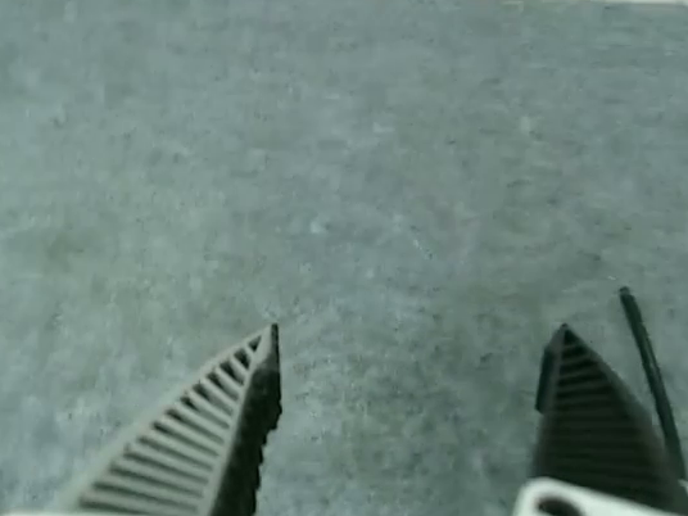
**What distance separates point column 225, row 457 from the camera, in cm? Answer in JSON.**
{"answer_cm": 8.8}

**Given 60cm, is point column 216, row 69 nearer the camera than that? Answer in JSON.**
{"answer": true}

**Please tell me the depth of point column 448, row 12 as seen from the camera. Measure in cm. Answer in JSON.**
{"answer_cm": 31.3}

